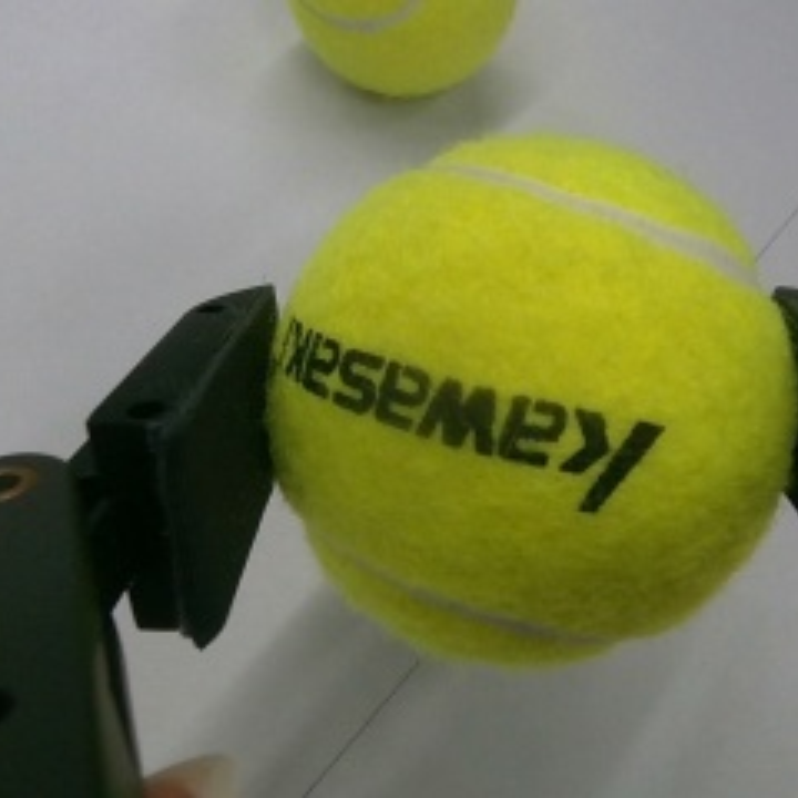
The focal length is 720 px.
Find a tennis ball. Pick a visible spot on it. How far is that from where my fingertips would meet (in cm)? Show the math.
Where the fingertips would meet: at (507, 367), depth: about 10.8 cm
Tennis ball: at (530, 410), depth: about 7.9 cm
Forward = object depth - fingertip depth = 7.9 - 10.8 = -2.9 cm
Right of the fingertips: about 0.1 cm
Down from the fingertips: about 0.6 cm
Total distance = sqrt(forward^2 + right^2 + down^2) = sqrt((-2.9)^2 + 0.1^2 + 0.6^2) = 3.0 cm
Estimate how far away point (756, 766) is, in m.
0.149
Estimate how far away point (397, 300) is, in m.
0.083
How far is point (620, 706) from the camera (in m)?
0.150
